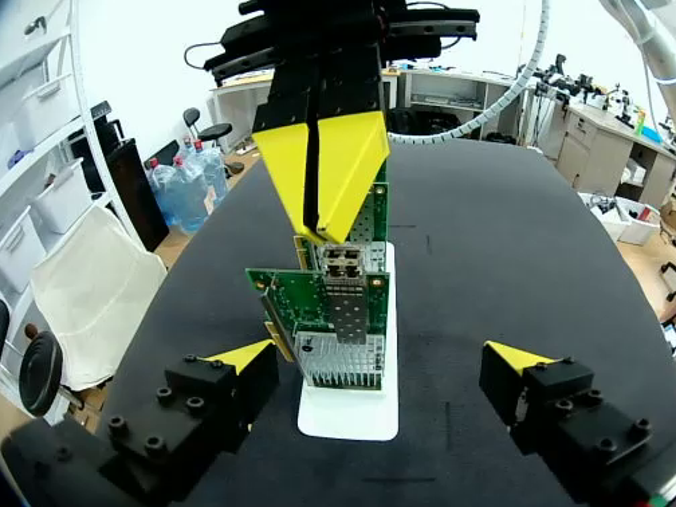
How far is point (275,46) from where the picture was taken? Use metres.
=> 0.105 metres
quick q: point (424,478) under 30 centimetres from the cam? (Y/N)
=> Y
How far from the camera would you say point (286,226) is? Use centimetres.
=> 40.1 centimetres
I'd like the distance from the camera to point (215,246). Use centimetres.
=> 38.0 centimetres
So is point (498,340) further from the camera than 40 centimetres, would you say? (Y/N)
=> N
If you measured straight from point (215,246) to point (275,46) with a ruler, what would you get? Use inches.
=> 12.7 inches
